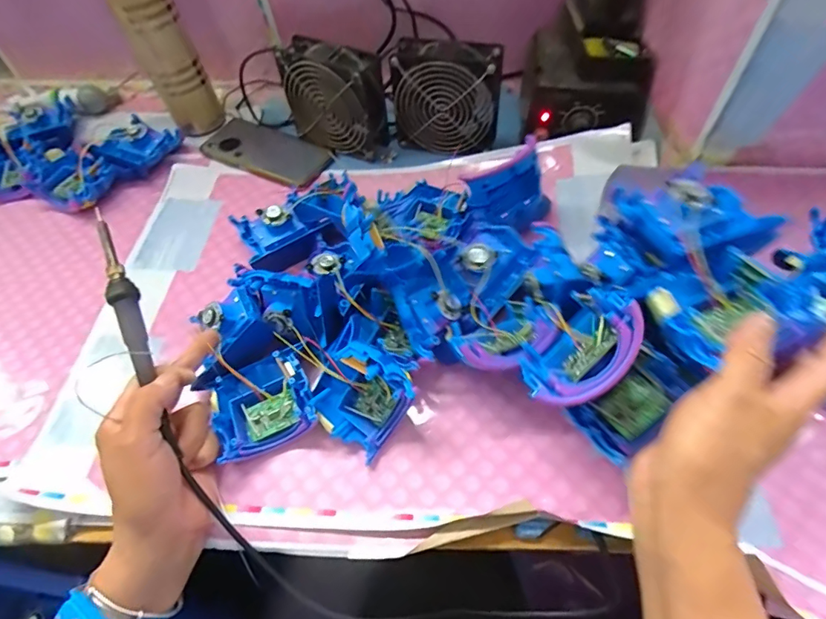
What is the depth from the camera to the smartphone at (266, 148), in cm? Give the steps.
Opposite edges: (212, 135), (322, 172)
Real size parallel to the image plane ≈ 14.8 cm
Size in the image = sqrt((322 - 212)^2 + (172 - 135)^2) = 116 px
Focal length ≈ 470 px
Depth = focal length * real size / size in the image = 470 * 14.8 / 116 = 60.0 cm
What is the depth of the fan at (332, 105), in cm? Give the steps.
Opposite edges: (334, 43), (334, 152)
Real size parallel to the image plane ≈ 13.1 cm
Size in the image = 152 - 43 = 109 px
Depth = focal length * real size / size in the image = 470 * 13.1 / 109 = 56.5 cm
